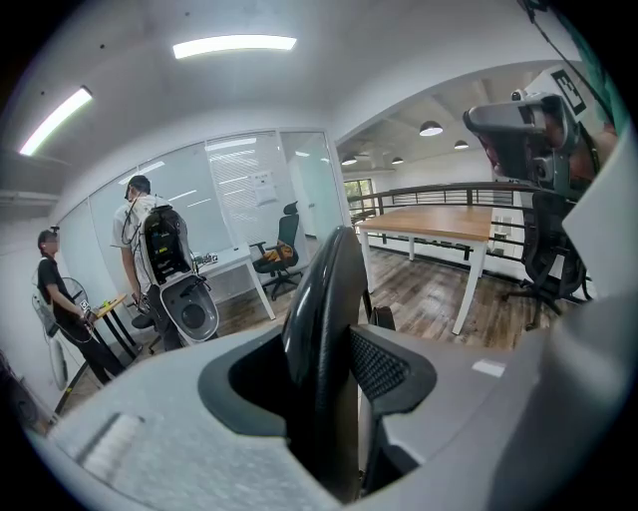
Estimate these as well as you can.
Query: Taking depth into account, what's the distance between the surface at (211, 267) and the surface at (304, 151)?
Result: 2.58 m
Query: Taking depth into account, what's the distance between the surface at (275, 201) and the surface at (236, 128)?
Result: 1.36 m
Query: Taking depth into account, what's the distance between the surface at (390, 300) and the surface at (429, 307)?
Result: 0.37 m
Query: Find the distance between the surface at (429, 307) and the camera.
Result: 1.12 m
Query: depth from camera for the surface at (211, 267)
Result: 1.20 m
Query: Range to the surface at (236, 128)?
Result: 1.78 m
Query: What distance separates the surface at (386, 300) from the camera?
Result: 1.39 m
